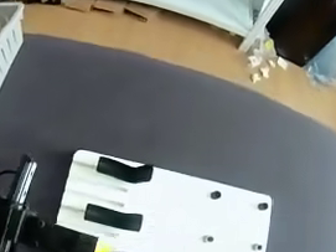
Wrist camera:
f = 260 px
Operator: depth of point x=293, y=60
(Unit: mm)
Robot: 1601 millimeters
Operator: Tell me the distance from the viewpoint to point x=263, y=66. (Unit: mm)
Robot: 1516 millimeters
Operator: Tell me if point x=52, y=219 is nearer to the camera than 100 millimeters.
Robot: no
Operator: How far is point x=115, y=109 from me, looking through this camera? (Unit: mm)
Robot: 377 millimeters
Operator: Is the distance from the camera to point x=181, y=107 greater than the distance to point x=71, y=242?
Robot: yes
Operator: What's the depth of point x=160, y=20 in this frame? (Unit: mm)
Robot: 1493 millimeters
